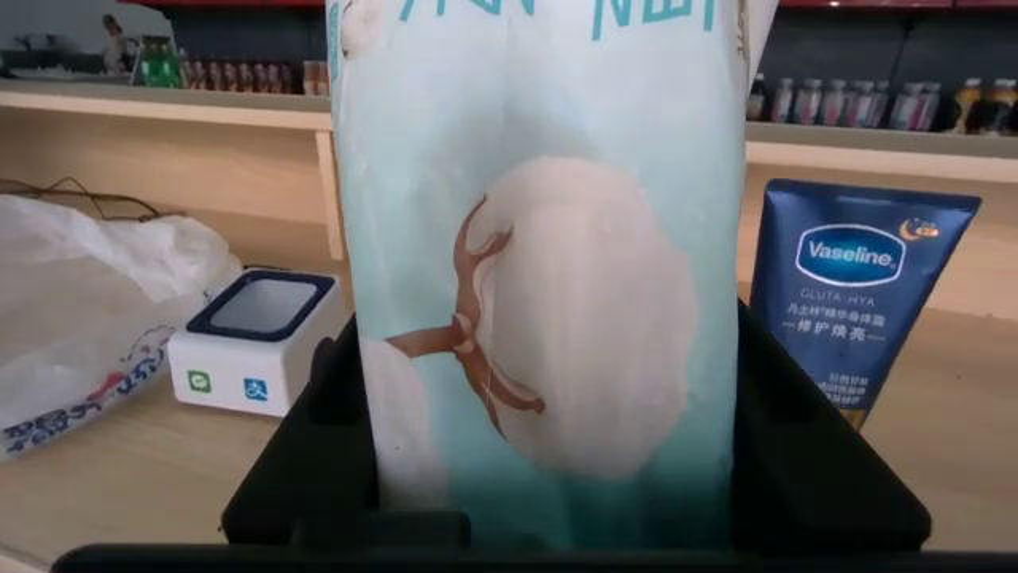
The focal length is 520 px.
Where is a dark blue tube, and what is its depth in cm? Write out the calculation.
Location: (853, 303)
Opposite edges: (761, 229), (918, 313)
Span in the image = √((918 − 761)² + (313 − 229)²) = 178 px
Actual span ≈ 9.0 cm
Distance from the camera = focal length × actual span ÷ span in the image = 520 × 9.0 ÷ 178 = 26.3 cm
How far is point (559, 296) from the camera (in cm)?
7.7
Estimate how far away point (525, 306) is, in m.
0.077
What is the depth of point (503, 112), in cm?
7.7
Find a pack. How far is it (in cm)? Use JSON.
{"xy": [541, 287], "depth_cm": 7.7}
